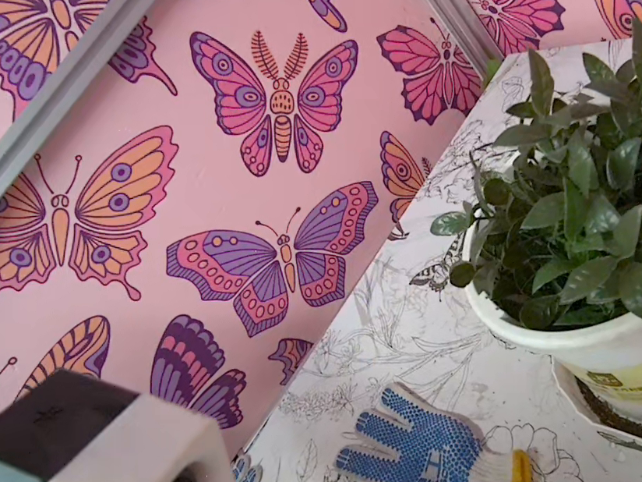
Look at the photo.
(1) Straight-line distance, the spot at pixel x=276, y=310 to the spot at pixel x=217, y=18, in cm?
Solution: ~35.1 cm
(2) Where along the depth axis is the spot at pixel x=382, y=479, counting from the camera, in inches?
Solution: ~18.4 in
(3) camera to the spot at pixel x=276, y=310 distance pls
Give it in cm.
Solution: ~74.9 cm
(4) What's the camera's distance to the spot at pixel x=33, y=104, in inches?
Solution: ~23.2 in
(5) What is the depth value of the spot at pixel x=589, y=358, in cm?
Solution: ~26.4 cm
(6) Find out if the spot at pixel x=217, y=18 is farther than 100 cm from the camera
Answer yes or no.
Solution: no
